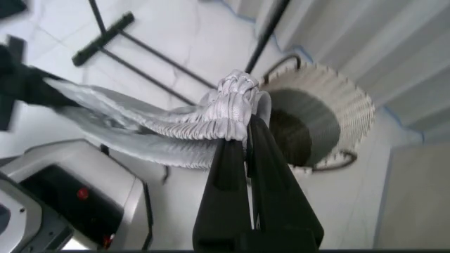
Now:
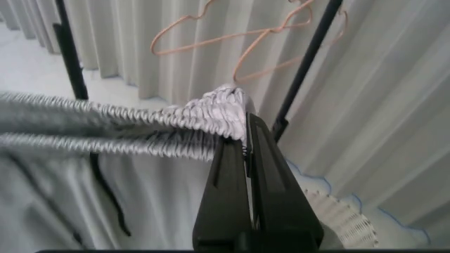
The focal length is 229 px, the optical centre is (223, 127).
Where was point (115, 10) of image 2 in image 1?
out of view
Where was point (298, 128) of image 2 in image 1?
[322, 9]
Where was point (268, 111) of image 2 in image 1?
out of view
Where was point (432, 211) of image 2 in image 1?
[439, 112]
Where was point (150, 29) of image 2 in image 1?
out of view
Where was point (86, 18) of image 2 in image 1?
out of view
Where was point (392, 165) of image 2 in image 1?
[416, 59]
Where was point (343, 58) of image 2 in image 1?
out of view
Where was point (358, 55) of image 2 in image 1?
out of view
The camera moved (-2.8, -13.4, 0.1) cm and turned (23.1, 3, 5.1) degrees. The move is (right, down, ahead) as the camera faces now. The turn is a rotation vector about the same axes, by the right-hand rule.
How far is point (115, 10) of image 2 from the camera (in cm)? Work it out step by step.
Match in image 1: out of view, so can't triangulate
Depth: about 140.4 cm
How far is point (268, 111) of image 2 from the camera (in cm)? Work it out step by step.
Match in image 1: out of view, so can't triangulate
Depth: about 126.4 cm
